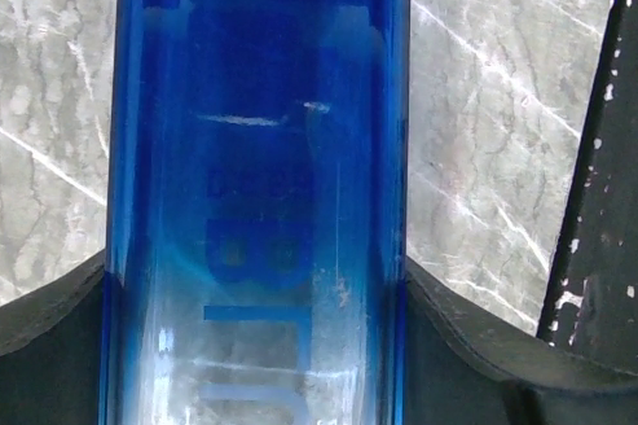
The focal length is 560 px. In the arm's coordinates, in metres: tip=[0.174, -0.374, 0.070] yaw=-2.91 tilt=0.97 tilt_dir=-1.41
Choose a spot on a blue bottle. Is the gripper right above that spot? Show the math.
Blue bottle: pixel (259, 158)
Spot straight below the gripper: (264, 254)
Gap right in the image ≈ -0.004 m
Gap up in the image ≈ 0.019 m
Image right, in the arm's axes = (cos(yaw), sin(yaw)) = (cos(-2.91), sin(-2.91)) = (-0.973, -0.230)
Image up, in the arm's axes = (-sin(yaw), cos(yaw)) = (0.230, -0.973)
Move = gap right · image right + gap up · image up = -0.004 · (-0.973, -0.230) + 0.019 · (0.230, -0.973) = (0.008, -0.018) m
New position = tip + move = (0.174, -0.374) + (0.008, -0.018) = (0.182, -0.392) m
Distance to move = √(0.008² + (-0.018)²) = 0.01970 m
Lined up (within 0.02 m)? 0.01970 < 0.02, so yes
